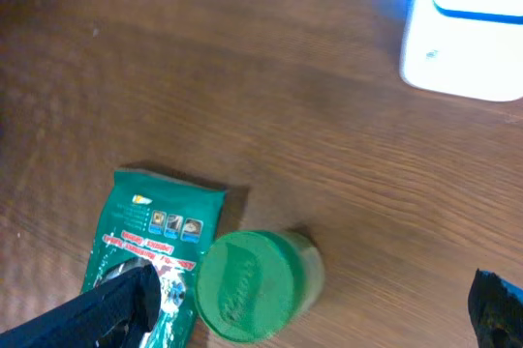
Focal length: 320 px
Looking at the gripper, is the green packet at 160,214 off to its left or its right?
left

Say whether the green-lidded jar at 261,274 is less than 200mm from the pincer tips.
yep

In this picture, how far from the camera is the green packet at 160,214 in mm? Number only.
282

